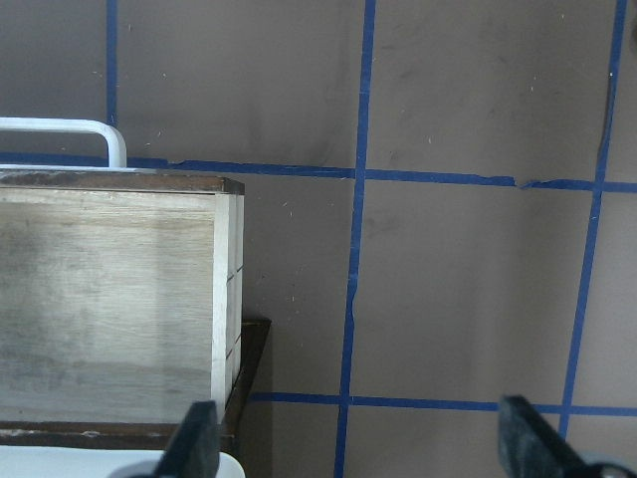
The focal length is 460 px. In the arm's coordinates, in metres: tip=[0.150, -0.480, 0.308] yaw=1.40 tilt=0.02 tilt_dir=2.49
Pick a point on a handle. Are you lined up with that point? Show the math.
Handle: pixel (50, 124)
Going straight down, the gripper lands at: (332, 270)
Offset right in the picture ≈ -0.185 m
Offset up in the picture ≈ 0.125 m
Picture right, in the arm's axes = (cos(yaw), sin(yaw)) = (cos(1.40), sin(1.40)) = (0.170, 0.985)
Picture up, in the arm's axes = (-sin(yaw), cos(yaw)) = (-0.985, 0.170)
Move = offset right × picture right + offset up × picture up = -0.185 × (0.170, 0.985) + 0.125 × (-0.985, 0.170) = (-0.155, -0.161) m
Goal = tip + move = (0.150, -0.480) + (-0.155, -0.161) = (-0.005, -0.641) m
Distance to move = √((-0.155)² + (-0.161)²) = 0.223 m
Lined up (within 0.02 m)? 0.223 ≥ 0.02, so no
